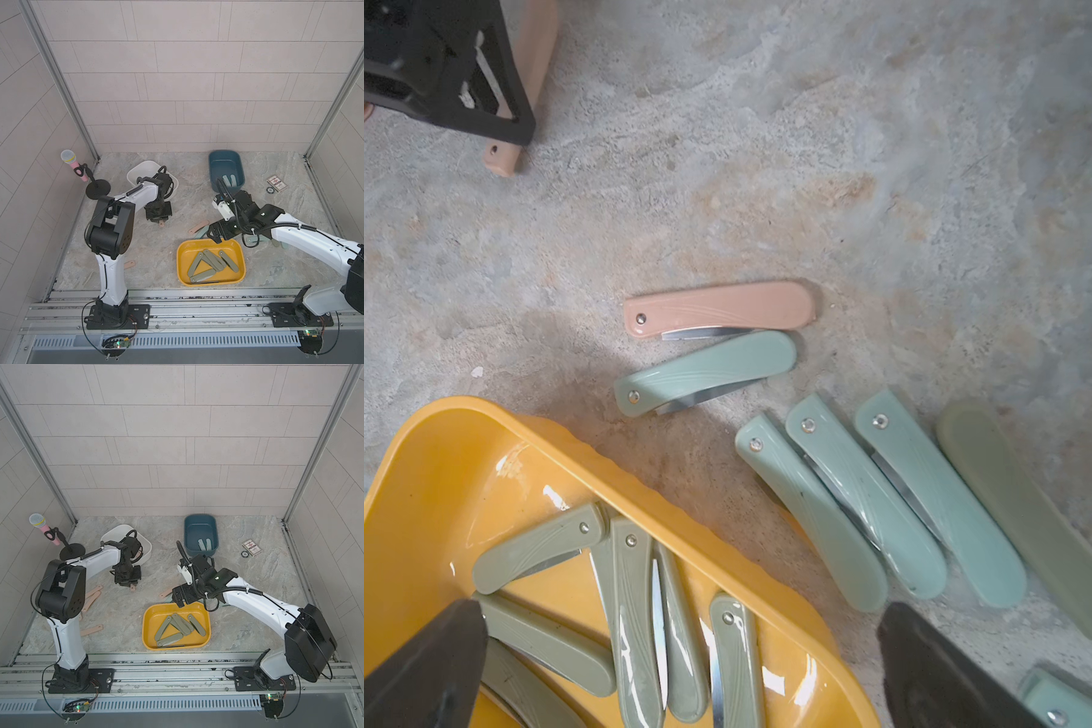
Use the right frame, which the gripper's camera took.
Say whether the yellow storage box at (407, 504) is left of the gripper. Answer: Yes.
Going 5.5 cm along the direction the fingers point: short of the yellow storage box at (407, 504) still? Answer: Yes.
